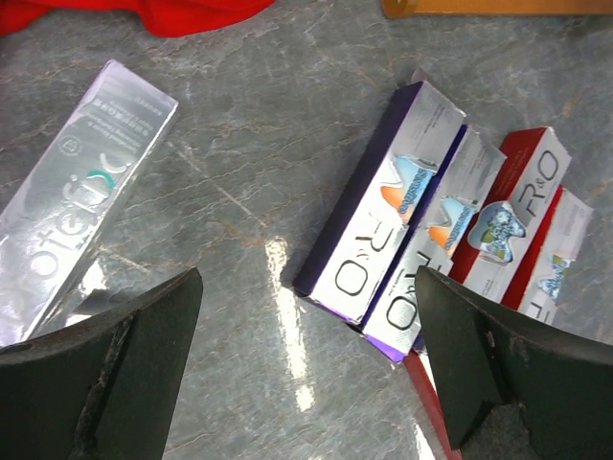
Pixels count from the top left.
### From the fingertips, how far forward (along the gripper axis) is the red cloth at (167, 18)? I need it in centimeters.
18.7

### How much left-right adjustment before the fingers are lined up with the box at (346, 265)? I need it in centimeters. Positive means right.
+2.6

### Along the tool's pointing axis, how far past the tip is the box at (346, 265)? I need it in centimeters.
7.2

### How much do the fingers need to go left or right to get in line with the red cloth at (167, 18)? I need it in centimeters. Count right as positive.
-9.5

